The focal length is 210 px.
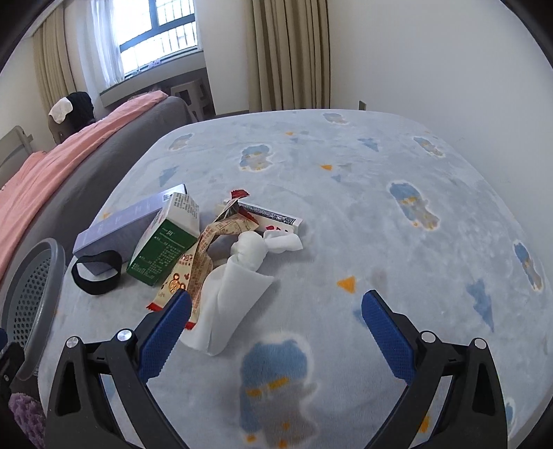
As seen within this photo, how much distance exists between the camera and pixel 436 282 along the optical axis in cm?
14.7

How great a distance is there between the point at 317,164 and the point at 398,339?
0.256 meters

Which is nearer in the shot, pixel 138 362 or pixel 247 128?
pixel 138 362

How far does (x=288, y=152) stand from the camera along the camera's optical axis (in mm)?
315

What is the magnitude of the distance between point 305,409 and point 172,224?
154mm

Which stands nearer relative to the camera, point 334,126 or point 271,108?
point 334,126

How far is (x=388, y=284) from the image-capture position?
0.154m

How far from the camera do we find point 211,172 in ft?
0.973

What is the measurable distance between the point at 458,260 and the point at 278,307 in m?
0.186

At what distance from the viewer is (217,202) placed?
0.246 m

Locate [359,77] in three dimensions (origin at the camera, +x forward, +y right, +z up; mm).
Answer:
(976, 487, 873)

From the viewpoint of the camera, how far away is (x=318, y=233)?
20.0cm

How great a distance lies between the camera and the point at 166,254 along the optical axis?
14.9cm

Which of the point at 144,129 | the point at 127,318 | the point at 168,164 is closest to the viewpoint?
the point at 127,318

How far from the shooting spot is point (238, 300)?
0.444ft

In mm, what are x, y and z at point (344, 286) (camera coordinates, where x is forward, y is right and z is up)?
(159, 54, -49)

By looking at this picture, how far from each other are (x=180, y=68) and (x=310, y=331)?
235.5 centimetres

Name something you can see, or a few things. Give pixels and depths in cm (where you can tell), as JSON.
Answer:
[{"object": "grey perforated basket", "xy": [39, 277]}, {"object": "green-and-white carton", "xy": [165, 242], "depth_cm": 14.3}, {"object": "light blue blanket", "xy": [399, 225], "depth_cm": 19.7}, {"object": "lilac box", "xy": [119, 221], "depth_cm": 17.3}, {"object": "black band", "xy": [96, 272]}, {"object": "white tissue", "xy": [234, 281], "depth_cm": 13.4}]
